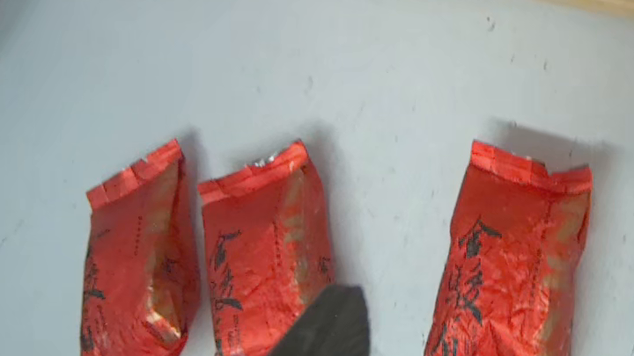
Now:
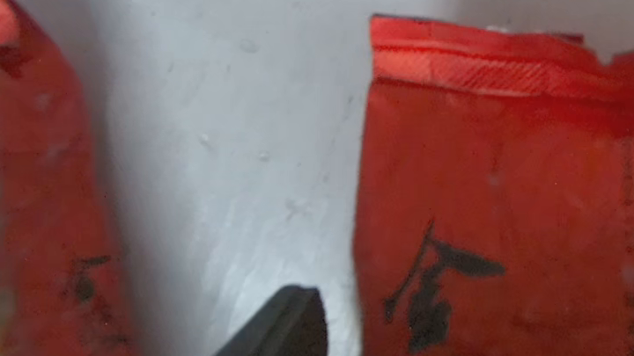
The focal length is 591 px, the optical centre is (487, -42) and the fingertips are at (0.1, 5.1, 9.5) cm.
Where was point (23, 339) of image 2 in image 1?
[310, 276]
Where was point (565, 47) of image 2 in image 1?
[537, 166]
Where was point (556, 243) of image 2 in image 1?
[521, 233]
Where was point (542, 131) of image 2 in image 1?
[523, 195]
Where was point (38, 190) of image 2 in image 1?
[313, 223]
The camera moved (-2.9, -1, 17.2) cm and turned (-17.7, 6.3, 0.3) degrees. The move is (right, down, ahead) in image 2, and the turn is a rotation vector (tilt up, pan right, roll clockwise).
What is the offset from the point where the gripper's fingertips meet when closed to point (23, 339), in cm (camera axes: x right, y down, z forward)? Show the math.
Same point in image 1: (310, 276)
Lens distortion: small, but non-square pixels can throw off triangulation
Depth by eye ≈ 9.3 cm
Right of the camera ≈ -7.4 cm
Down from the camera ≈ 5.6 cm
Offset = (right, down, depth) − fingertips = (-7.4, 5.6, 9.3) − (0.1, 5.1, 9.5) = (-7.5, 0.5, -0.2) cm
If I closed now, would that point be between the fingertips? no
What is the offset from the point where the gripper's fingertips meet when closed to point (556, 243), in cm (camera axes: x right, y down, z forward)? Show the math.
Same point in image 1: (521, 233)
Lens distortion: small, but non-square pixels can throw off triangulation
Depth by eye ≈ 8.2 cm
Right of the camera ≈ 0.9 cm
Down from the camera ≈ 3.7 cm
Offset = (right, down, depth) − fingertips = (0.9, 3.7, 8.2) − (0.1, 5.1, 9.5) = (0.8, -1.4, -1.3) cm
If I closed now, would that point be between the fingertips? no
